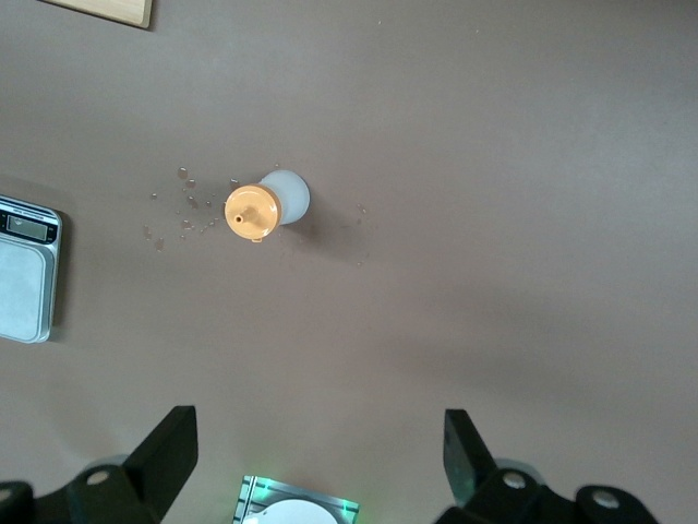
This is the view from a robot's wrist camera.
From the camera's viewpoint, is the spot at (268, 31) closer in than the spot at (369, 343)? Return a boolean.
True
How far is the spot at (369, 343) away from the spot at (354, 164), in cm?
25.6cm
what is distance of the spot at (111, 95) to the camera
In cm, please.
54.8cm
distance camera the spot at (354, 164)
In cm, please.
55.7cm
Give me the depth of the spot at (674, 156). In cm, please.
53.6cm
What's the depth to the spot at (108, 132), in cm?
56.0cm
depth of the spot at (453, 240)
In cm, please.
57.6cm
